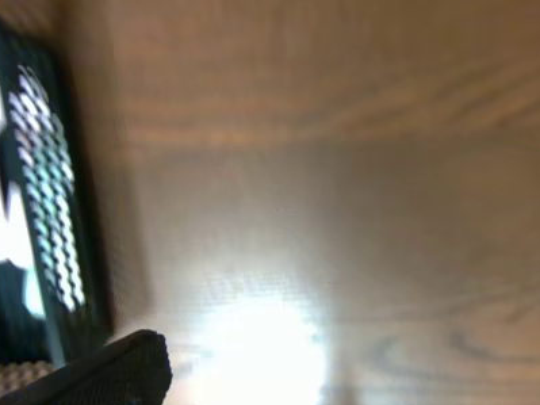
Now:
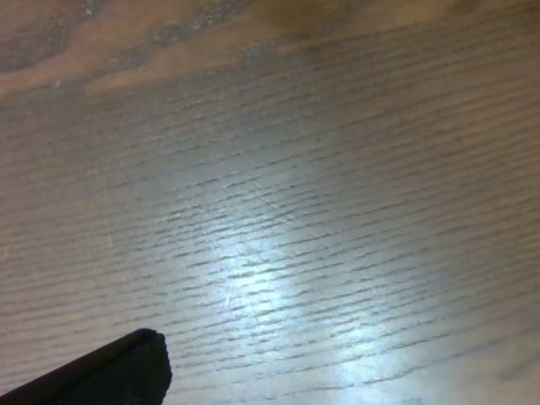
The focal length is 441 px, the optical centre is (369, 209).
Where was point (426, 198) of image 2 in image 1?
[475, 207]
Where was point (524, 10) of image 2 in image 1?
[526, 125]
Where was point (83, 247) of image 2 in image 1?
[299, 212]
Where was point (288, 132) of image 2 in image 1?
[414, 166]
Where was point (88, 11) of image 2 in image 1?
[338, 103]
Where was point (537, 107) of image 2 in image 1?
[530, 168]
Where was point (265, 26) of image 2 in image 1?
[414, 118]
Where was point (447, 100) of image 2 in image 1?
[489, 160]
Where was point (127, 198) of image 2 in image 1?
[330, 189]
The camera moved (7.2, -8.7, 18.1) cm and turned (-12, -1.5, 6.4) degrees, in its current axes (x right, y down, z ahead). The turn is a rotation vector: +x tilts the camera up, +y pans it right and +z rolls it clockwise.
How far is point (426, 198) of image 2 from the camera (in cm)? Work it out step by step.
In image 1: (475, 207)
Lens distortion: small
Without the rotation = (475, 207) rotated by (12, 1.5, -6.4) degrees = (484, 100)
Shift in y = 100 − 198 = -98 px
Pixels from centre = 100 − 209 = -109 px
Depth = (focal length × move down − pixels from centre × move ahead) ÷ shift = (441 × (-8.7) − (-109) × 18.1) ÷ (-98) = (-3836.7 − (-1972.9)) ÷ (-98) = -1863.8 ÷ (-98) = 19.0 cm
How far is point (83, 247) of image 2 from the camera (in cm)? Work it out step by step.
In image 1: (299, 212)
Lens distortion: small
Without the rotation = (299, 212) rotated by (12, 1.5, -6.4) degrees = (305, 126)
Shift in x = 305 − 83 = 222 px
Pixels from centre = 305 − 369 = -64 px
Depth = (focal length × move right − pixels from centre × move ahead) ÷ shift = (441 × 7.2 − (-64) × 18.1) ÷ 222 = (3175.2 − (-1158.4)) ÷ 222 = 4333.6 ÷ 222 = 19.5 cm
